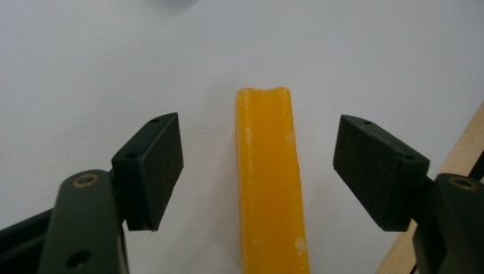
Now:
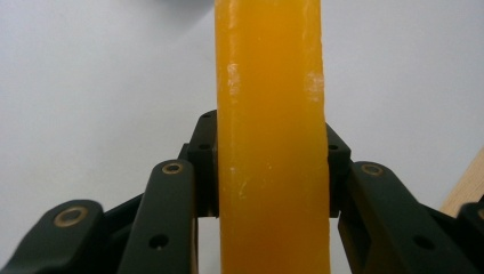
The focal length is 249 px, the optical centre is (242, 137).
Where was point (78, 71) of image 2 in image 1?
[69, 54]
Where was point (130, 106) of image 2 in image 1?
[122, 90]
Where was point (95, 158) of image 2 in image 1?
[82, 140]
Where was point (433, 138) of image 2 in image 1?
[418, 126]
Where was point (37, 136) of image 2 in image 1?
[21, 117]
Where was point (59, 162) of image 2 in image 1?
[44, 144]
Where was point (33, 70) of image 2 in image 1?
[21, 52]
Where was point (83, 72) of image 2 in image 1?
[74, 56]
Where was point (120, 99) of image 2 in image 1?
[111, 83]
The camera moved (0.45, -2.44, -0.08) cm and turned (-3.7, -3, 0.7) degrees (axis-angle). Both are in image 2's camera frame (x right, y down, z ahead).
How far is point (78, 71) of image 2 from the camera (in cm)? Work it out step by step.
Same point in image 1: (69, 54)
Lens distortion: small
Corrected for the turn = (69, 54) rotated by (3.7, 3, -0.7) degrees = (83, 41)
Parallax in y = 41 - 71 = -30 px
Pixels from centre = 41 - 137 = -96 px
Depth = (focal length * move down - pixels from centre * move ahead) / parallax = (249 * (-2.44) - (-96) * (-0.08)) / (-30) = (-607.56 - 7.68) / (-30) = -615.24 / (-30) = 20.5 cm
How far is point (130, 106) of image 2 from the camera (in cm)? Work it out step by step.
Same point in image 1: (122, 90)
Lens distortion: small
Corrected for the turn = (122, 90) rotated by (3.7, 3, -0.7) degrees = (135, 76)
Parallax in y = 76 - 106 = -30 px
Pixels from centre = 76 - 137 = -61 px
Depth = (focal length * move down - pixels from centre * move ahead) / parallax = (249 * (-2.44) - (-61) * (-0.08)) / (-30) = (-607.56 - 4.88) / (-30) = -612.44 / (-30) = 20.4 cm
